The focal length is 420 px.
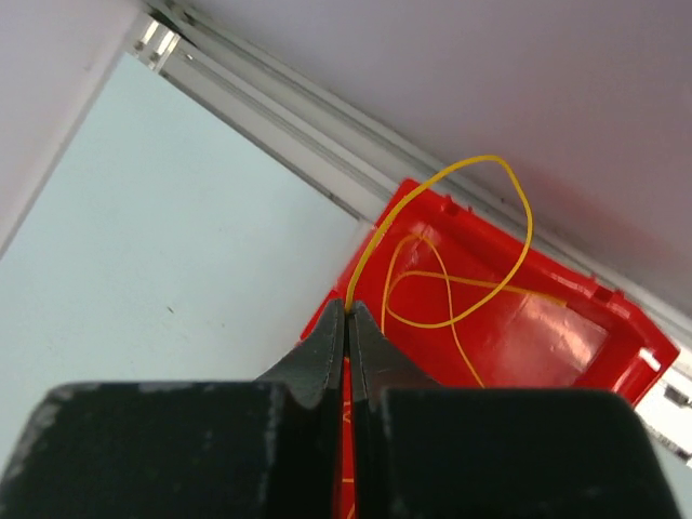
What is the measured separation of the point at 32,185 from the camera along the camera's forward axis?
1.590 feet

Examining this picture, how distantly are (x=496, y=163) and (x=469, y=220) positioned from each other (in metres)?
0.093

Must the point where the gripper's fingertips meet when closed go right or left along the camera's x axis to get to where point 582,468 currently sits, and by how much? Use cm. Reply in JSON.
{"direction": "right", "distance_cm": 1.8}

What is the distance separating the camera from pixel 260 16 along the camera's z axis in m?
0.355

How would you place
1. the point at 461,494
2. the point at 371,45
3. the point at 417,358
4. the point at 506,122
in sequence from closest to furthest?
the point at 461,494 < the point at 506,122 < the point at 371,45 < the point at 417,358

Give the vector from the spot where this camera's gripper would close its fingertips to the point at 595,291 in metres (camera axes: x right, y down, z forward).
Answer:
(0.126, -0.002, 0.065)

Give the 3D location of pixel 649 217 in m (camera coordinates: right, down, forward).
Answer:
(0.163, -0.024, 0.228)

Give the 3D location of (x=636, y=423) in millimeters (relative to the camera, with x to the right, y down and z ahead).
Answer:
(22, 13, 33)

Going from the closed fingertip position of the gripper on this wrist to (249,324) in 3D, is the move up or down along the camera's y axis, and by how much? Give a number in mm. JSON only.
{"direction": "down", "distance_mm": 38}

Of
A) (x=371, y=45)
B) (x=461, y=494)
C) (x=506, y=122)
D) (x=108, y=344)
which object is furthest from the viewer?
(x=108, y=344)

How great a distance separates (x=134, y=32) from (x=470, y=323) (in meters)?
0.482

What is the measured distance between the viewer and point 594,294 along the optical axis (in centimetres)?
21.4

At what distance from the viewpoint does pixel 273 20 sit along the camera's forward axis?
340mm

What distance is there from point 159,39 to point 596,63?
47.5cm

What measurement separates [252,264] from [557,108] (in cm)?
26.7

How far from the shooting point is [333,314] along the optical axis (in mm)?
127

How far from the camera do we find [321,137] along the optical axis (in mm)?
393

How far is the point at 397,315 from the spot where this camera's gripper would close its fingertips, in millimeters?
178

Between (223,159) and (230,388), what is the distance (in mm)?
399

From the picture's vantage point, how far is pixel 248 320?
371mm

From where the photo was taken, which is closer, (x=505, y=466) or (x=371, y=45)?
(x=505, y=466)

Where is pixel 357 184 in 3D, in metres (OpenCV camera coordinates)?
(0.006, -0.069, 0.372)

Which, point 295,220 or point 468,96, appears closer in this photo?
point 468,96

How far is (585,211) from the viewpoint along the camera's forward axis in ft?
0.902

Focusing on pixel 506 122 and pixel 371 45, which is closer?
pixel 506 122

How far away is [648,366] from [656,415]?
6.8 centimetres

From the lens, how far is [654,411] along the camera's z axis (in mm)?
277
